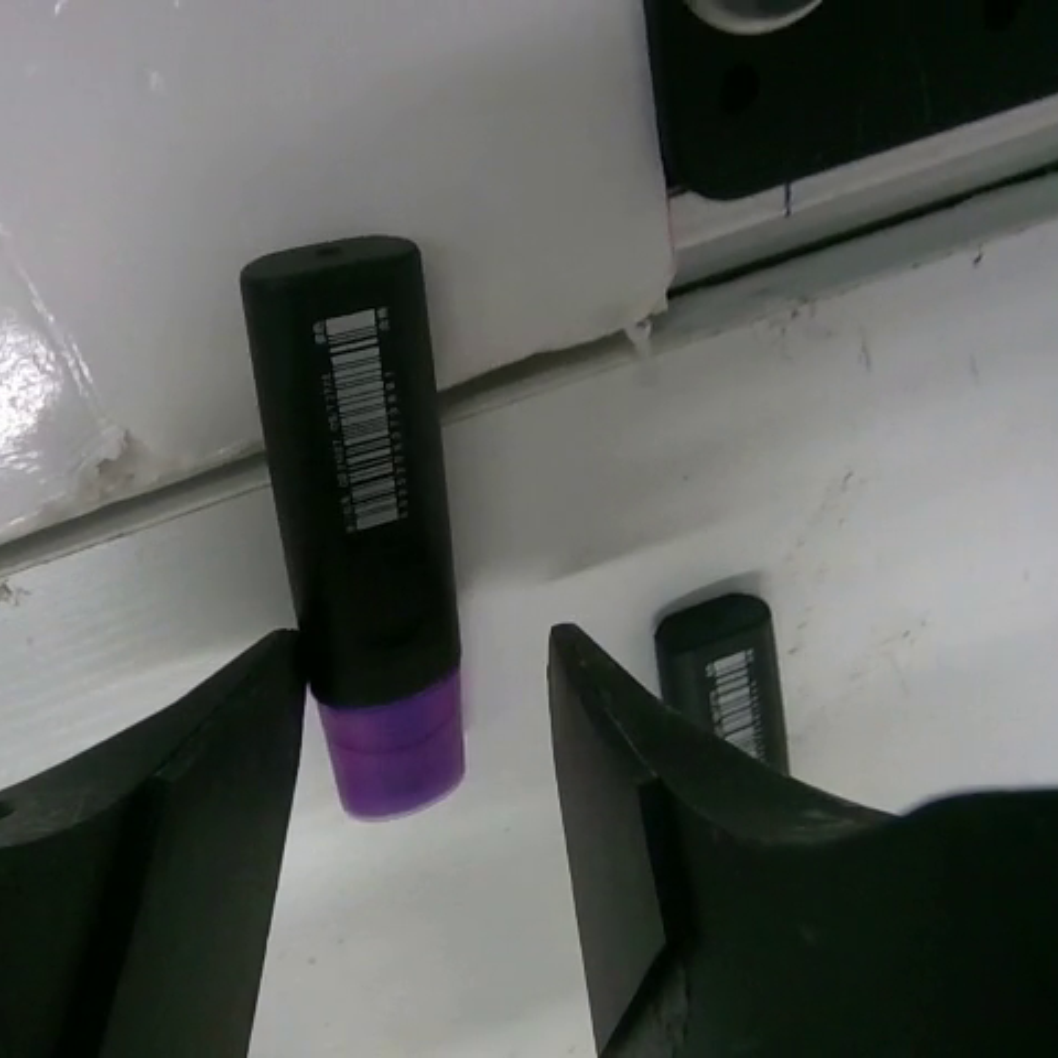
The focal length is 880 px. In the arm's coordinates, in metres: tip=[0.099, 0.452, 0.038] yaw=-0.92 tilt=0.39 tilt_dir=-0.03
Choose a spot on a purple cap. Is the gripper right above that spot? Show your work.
Purple cap: pixel (395, 754)
Going straight down, the gripper lands at: (425, 647)
Offset right in the picture ~ -0.008 m
Offset up in the picture ~ -0.011 m
Picture right, in the arm's axes = (cos(yaw), sin(yaw)) = (cos(-0.92), sin(-0.92)) = (0.606, -0.796)
Picture up, in the arm's axes = (-sin(yaw), cos(yaw)) = (0.796, 0.606)
Move = offset right * picture right + offset up * picture up = -0.008 * (0.606, -0.796) + (-0.011) * (0.796, 0.606) = (-0.014, 0.000) m
Goal = tip + move = (0.099, 0.452) + (-0.014, 0.000) = (0.085, 0.452) m
Distance to move = sqrt((-0.014)**2 + 0.000**2) = 0.014 m
Lined up (within 0.02 m)? 0.014 < 0.02, so yes
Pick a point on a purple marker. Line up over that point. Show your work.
Purple marker: pixel (336, 309)
Going straight down, the gripper lands at: (425, 647)
Offset right in the picture ~ -0.011 m
Offset up in the picture ~ 0.060 m
Picture right, in the arm's axes = (cos(yaw), sin(yaw)) = (cos(-0.92), sin(-0.92)) = (0.606, -0.796)
Picture up, in the arm's axes = (-sin(yaw), cos(yaw)) = (0.796, 0.606)
Move = offset right * picture right + offset up * picture up = -0.011 * (0.606, -0.796) + 0.060 * (0.796, 0.606) = (0.041, 0.045) m
Goal = tip + move = (0.099, 0.452) + (0.041, 0.045) = (0.140, 0.497) m
Distance to move = sqrt(0.041**2 + 0.045**2) = 0.061 m
Lined up before moving (within 0.02 m)? 0.061 >= 0.02, so no
